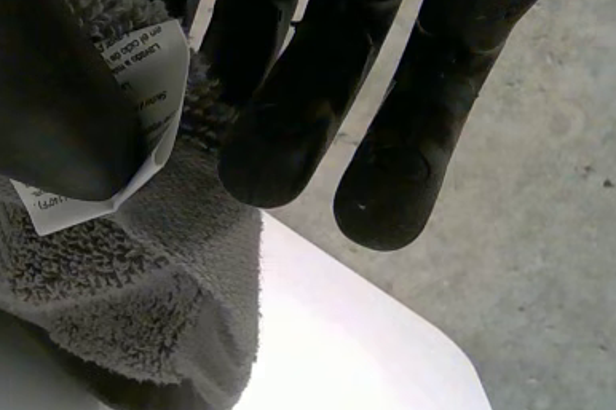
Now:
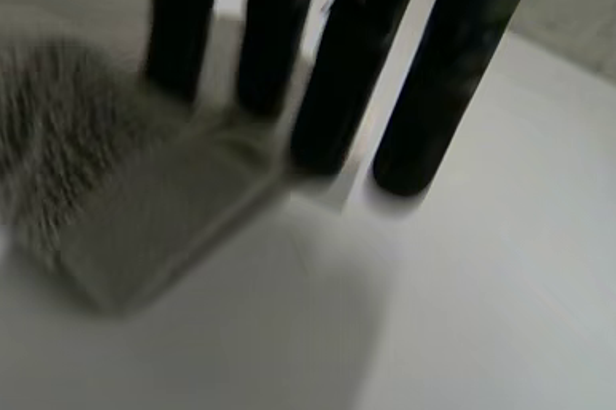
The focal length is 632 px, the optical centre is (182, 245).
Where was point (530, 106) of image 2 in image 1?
[330, 338]
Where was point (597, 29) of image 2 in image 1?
[387, 257]
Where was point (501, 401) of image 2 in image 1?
out of view
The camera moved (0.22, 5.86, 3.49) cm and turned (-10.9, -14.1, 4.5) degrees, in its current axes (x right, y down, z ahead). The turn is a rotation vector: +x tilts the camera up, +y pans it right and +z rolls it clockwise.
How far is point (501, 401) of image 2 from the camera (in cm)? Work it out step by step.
Match in image 1: out of view, so can't triangulate
Estimated depth ≈ 18.5 cm
